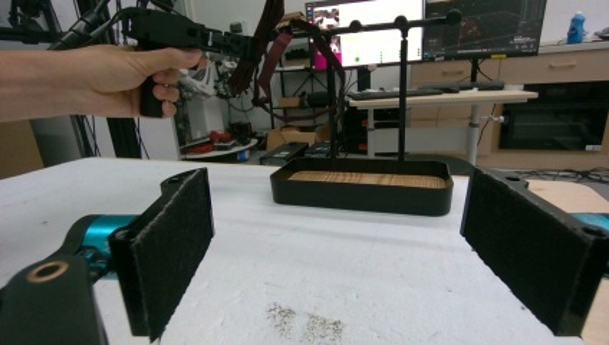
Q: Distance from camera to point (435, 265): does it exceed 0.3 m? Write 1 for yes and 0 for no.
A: 0
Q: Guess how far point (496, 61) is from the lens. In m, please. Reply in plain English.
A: The depth is 2.11 m.
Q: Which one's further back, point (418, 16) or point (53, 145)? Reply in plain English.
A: Point (53, 145) is the farther one.
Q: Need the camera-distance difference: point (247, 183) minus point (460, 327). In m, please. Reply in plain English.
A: Around 0.27 m, I think.
